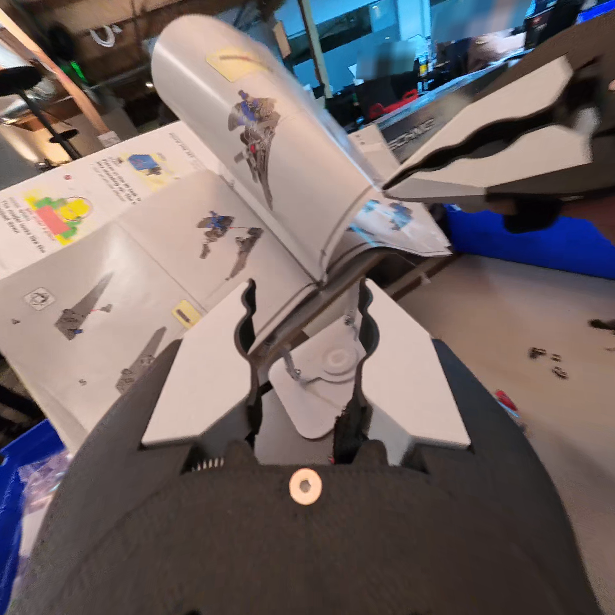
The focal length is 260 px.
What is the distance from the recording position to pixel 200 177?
0.928 ft

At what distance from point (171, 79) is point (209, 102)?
0.133 ft

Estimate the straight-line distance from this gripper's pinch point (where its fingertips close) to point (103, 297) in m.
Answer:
0.199

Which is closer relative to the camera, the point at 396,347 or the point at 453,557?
the point at 453,557

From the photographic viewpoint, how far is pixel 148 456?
0.058 meters

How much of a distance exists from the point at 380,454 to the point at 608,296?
49.9 cm

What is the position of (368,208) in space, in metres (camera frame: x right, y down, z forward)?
(0.077, -0.125, 0.326)

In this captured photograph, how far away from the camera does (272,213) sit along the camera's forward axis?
0.209 m

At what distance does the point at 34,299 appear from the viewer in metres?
0.218

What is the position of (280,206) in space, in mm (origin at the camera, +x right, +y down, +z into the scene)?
(-20, -76, 194)

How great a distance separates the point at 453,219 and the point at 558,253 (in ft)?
0.547

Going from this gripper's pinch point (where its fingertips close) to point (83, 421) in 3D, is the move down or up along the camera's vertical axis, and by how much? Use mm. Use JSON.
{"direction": "down", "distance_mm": 107}

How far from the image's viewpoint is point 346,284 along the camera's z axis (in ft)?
0.959

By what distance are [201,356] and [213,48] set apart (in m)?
0.221

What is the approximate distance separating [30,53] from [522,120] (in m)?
6.227

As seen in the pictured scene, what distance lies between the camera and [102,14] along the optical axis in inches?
156.90

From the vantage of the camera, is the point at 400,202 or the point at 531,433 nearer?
the point at 531,433

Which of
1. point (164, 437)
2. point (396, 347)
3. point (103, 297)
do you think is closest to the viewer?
point (164, 437)

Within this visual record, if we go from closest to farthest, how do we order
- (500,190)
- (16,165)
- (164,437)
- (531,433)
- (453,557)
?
(453,557)
(164,437)
(500,190)
(531,433)
(16,165)

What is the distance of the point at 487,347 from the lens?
0.360 meters

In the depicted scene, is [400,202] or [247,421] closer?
[247,421]

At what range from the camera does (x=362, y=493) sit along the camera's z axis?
48mm

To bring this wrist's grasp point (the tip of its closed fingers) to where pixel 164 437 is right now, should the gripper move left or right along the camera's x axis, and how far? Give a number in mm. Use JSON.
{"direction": "left", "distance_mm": 34}

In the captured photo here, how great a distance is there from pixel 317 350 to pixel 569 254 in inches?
16.23

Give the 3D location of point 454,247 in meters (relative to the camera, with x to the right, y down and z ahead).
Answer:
(0.306, -0.126, 0.538)

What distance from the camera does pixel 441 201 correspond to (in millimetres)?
168

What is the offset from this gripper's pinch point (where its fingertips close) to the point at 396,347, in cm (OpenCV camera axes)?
(3.0, 2.9, -6.5)
